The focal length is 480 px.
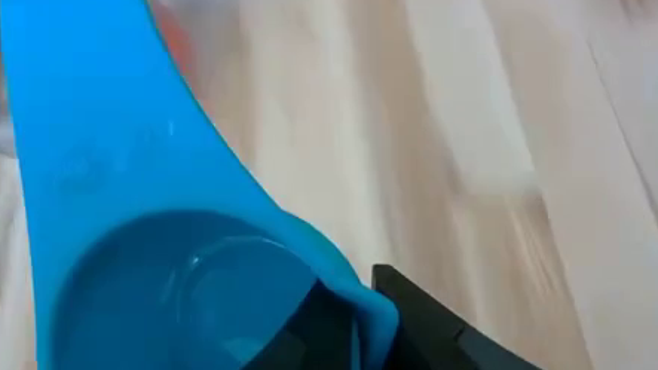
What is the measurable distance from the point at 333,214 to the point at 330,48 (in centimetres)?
11.3

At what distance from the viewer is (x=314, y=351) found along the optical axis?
6.6 centimetres

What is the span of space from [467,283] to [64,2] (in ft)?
0.667

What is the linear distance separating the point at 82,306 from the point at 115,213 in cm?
2.3

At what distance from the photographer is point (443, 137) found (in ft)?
0.878

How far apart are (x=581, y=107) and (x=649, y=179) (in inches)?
1.88

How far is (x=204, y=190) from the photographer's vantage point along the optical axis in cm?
9.1

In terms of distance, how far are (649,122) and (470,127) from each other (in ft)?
0.274

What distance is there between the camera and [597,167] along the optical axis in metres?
0.237

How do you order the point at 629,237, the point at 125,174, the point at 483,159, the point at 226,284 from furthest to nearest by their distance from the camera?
the point at 483,159 → the point at 629,237 → the point at 226,284 → the point at 125,174

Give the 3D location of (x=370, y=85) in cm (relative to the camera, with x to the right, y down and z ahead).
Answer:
(2.5, -6.0, 29.4)

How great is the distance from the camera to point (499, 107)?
26.4cm

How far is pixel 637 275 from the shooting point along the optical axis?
0.705 feet

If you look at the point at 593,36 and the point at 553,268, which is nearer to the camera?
the point at 553,268

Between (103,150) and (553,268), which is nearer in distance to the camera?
(103,150)

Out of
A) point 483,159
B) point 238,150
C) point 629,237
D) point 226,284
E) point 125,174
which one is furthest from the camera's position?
point 238,150

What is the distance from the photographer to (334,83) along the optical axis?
0.995 ft

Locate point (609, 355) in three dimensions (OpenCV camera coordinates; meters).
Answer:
(0.121, 0.074, 0.207)

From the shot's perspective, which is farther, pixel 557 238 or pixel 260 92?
pixel 260 92

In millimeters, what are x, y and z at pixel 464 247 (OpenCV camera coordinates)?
(68, 32, 243)

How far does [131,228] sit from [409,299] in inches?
2.20

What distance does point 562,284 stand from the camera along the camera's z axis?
0.223 meters

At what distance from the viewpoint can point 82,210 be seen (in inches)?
3.69
